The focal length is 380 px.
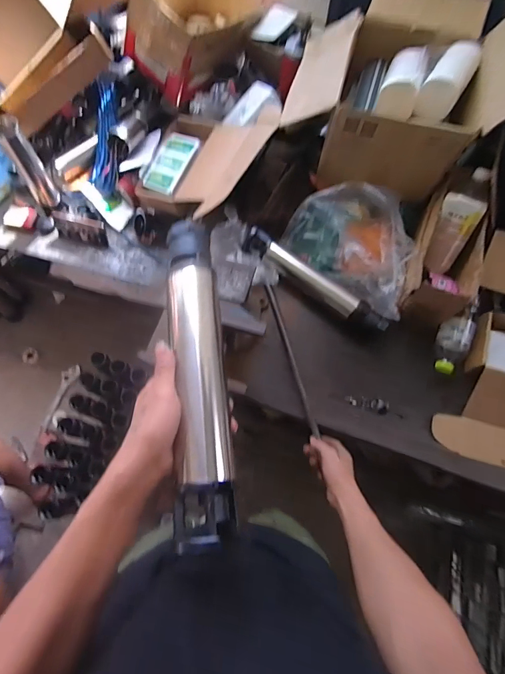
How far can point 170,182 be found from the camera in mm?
990

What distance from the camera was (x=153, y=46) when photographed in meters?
0.991

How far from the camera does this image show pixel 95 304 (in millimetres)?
1631

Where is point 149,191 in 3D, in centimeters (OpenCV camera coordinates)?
(-28.7, -39.4, 99.3)

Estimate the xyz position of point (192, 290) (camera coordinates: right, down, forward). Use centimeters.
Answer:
(-7.4, -5.4, 43.6)

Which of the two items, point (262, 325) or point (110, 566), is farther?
point (262, 325)

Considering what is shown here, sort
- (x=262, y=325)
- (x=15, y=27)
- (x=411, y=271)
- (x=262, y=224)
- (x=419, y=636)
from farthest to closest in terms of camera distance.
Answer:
(x=15, y=27)
(x=262, y=224)
(x=411, y=271)
(x=262, y=325)
(x=419, y=636)

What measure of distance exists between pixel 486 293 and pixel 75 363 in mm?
1494

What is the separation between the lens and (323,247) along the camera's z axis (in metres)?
0.898

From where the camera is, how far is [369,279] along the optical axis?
0.877 meters

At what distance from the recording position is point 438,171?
0.828 meters

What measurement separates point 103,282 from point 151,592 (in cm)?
129.3

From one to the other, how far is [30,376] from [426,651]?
1648 millimetres

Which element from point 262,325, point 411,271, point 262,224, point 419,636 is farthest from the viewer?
point 262,224

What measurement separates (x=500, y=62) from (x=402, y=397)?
68.0cm

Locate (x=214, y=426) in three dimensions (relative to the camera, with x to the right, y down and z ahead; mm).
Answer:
(-41, 91, 382)

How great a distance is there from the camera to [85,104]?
1.197 m

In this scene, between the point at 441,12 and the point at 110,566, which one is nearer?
the point at 110,566

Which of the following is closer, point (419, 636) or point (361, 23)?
point (419, 636)

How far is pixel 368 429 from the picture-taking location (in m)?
0.836

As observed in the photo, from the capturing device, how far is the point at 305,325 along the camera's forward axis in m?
0.870

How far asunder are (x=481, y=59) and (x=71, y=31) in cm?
97.4

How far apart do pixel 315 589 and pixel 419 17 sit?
43.41 inches
